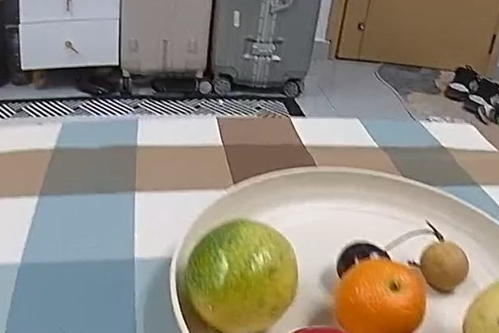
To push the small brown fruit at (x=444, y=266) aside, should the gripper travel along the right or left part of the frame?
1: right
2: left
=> 1
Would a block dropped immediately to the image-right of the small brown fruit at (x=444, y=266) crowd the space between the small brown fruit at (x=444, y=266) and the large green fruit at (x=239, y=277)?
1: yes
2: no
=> 2
